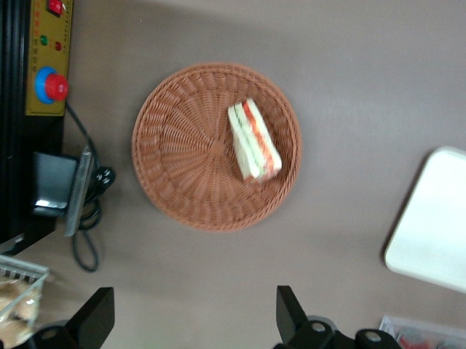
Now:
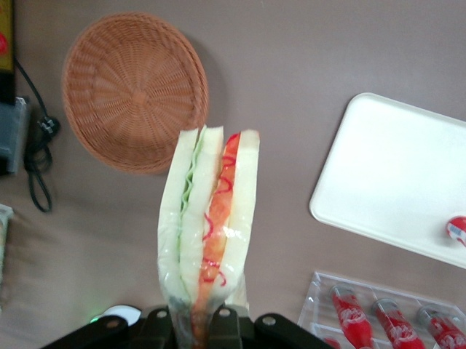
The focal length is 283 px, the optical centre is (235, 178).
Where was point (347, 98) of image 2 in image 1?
[427, 150]
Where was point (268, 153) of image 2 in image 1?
[346, 204]
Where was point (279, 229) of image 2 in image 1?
[352, 278]
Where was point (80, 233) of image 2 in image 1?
[131, 292]
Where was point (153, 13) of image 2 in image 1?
[234, 59]
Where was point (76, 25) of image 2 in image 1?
[143, 67]
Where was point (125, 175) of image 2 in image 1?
[189, 229]
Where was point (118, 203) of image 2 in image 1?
[179, 258]
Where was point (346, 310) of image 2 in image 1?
out of view
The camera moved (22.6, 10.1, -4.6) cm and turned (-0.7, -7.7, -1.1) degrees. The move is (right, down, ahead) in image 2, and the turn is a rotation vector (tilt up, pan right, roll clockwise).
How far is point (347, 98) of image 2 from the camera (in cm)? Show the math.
In image 1: (427, 150)
Lens distortion: small
With the camera's turn undone = (427, 150) rotated by (0.7, 7.7, 1.1) degrees = (489, 148)
Shift in x = 489 - 347 = 142 px
Pixels from centre = 489 - 235 = 254 px
Depth = (focal length * move right - pixels from centre * move ahead) / shift = (283 * 22.6 - 254 * (-4.6)) / 142 = (6395.8 - (-1168.4)) / 142 = 7564.2 / 142 = 53.3 cm
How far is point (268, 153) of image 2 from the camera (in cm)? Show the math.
In image 1: (346, 204)
Lens distortion: small
With the camera's turn undone = (346, 204) rotated by (0.7, 7.7, 1.1) degrees = (392, 205)
Shift in x = 392 - 268 = 124 px
Pixels from centre = 392 - 235 = 157 px
Depth = (focal length * move right - pixels from centre * move ahead) / shift = (283 * 22.6 - 157 * (-4.6)) / 124 = (6395.8 - (-722.2)) / 124 = 7118 / 124 = 57.4 cm
